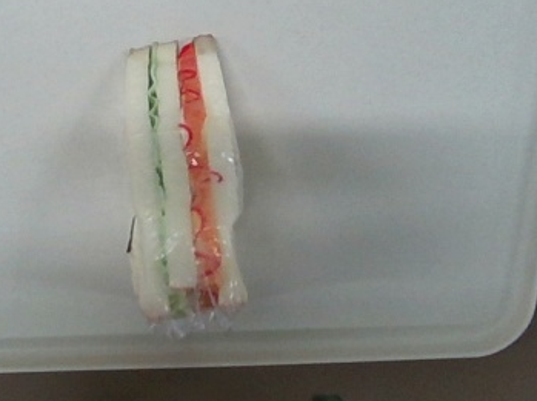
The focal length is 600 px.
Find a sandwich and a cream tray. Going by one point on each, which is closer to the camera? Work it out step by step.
Sandwich: pixel (183, 191), depth ≈ 28.6 cm
Cream tray: pixel (380, 66), depth ≈ 32.3 cm
Compare the depths: 28.6 < 32.3
Closer: sandwich
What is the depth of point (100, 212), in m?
0.35
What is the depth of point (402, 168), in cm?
34.1
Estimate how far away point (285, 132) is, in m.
0.33
